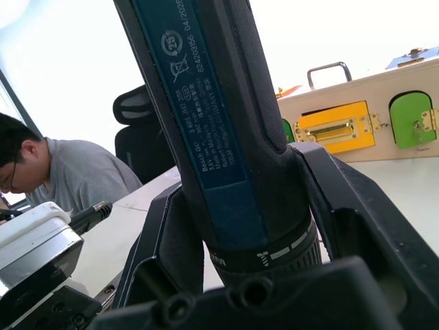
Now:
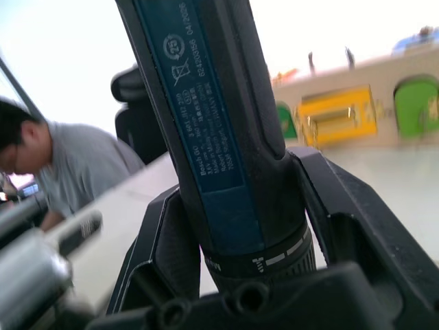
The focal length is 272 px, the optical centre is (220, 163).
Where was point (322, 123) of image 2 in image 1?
[322, 138]
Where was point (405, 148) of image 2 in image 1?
[402, 160]
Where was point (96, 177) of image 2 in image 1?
[94, 194]
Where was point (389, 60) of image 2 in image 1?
[383, 77]
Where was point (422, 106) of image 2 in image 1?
[416, 120]
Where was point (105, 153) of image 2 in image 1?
[104, 170]
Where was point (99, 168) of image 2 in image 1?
[97, 185]
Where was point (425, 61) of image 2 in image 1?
[417, 77]
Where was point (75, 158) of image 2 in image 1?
[73, 174]
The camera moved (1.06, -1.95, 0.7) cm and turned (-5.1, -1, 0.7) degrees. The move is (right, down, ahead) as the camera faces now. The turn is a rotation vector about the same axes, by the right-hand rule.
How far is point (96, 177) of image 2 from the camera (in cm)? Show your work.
Same point in image 1: (94, 194)
Lens distortion: small
Corrected for the turn = (94, 194) rotated by (5.1, 1, -0.7) degrees = (101, 171)
Disparity in y = 171 − 177 = -6 px, too small to triangulate
Depth by eye ≈ 89.1 cm
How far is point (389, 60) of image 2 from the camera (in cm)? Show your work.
Same point in image 1: (383, 77)
Lens distortion: small
Corrected for the turn = (383, 77) rotated by (5.1, 1, -0.7) degrees = (394, 46)
Disparity in y = 46 − 60 = -14 px
Pixels from centre = 46 − 163 = -117 px
Depth = (focal length × move down − pixels from centre × move ahead) / disparity = (272 × (-1.95) − (-117) × 0.7) / (-14) = (-530.4 − (-81.9)) / (-14) = -448.5 / (-14) = 32.0 cm
